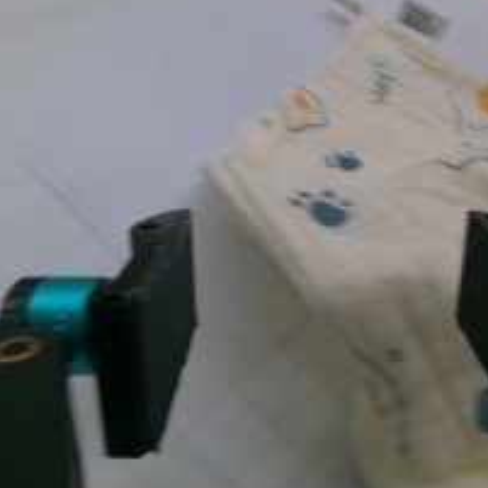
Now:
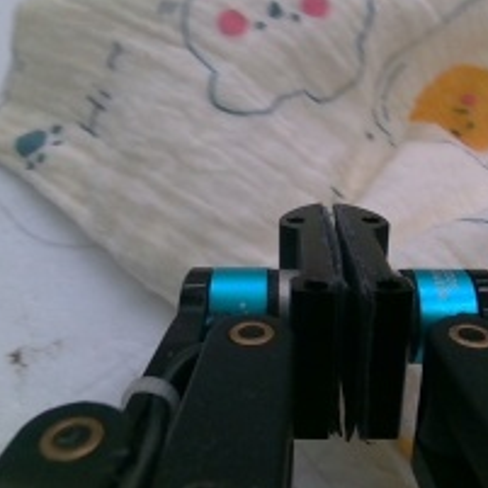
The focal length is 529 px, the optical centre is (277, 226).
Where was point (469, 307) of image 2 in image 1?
on the gripper
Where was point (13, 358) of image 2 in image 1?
out of view
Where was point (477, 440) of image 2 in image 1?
on the gripper
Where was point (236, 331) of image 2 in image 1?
on the gripper
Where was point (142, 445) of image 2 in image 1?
on the gripper
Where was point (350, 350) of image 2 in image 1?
on the gripper
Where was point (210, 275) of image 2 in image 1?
on the gripper
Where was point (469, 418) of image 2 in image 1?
on the gripper
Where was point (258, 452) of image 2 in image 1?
on the gripper
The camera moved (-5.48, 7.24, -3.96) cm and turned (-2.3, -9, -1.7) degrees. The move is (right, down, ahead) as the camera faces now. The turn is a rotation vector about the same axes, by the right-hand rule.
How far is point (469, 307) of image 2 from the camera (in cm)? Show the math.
Same point in image 1: it moves with the camera, so can't triangulate
Depth ≈ 8.0 cm
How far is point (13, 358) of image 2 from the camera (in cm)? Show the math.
Same point in image 1: out of view, so can't triangulate
Depth ≈ 13.2 cm
